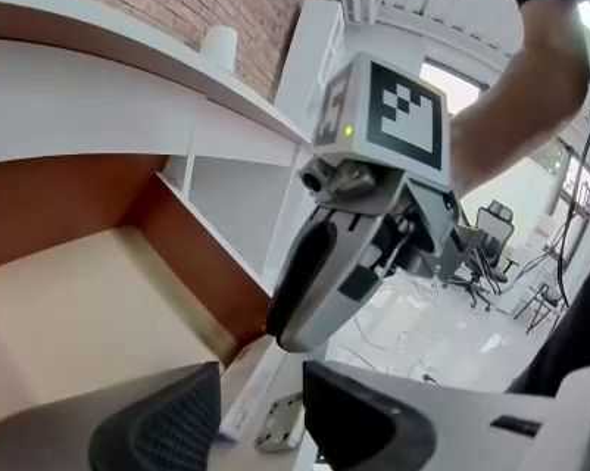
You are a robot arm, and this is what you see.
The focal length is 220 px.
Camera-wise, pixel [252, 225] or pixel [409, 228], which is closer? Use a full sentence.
Depth-wise, of pixel [252, 225] and pixel [409, 228], the nearer is pixel [409, 228].

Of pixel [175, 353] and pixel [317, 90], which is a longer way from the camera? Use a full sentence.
Of the pair pixel [175, 353] and pixel [317, 90], the one farther out is pixel [317, 90].

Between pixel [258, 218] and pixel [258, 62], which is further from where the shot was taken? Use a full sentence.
Comparing pixel [258, 218] and pixel [258, 62], the more distant object is pixel [258, 62].

